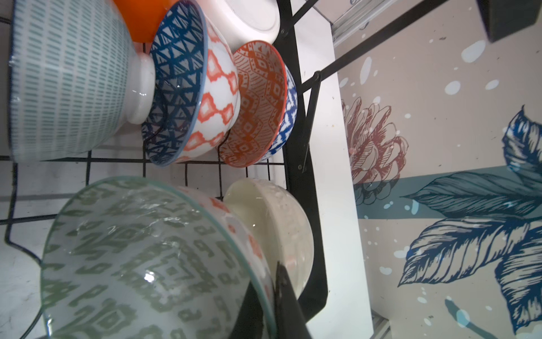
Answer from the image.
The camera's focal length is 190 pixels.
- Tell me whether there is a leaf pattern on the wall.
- Yes, the wall has large dark blue leaves on it.
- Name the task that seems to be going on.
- handling bowls in a dish rack
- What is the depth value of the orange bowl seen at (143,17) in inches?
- About 6.1 inches from the camera.
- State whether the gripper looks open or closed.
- closed on a bowl's rim
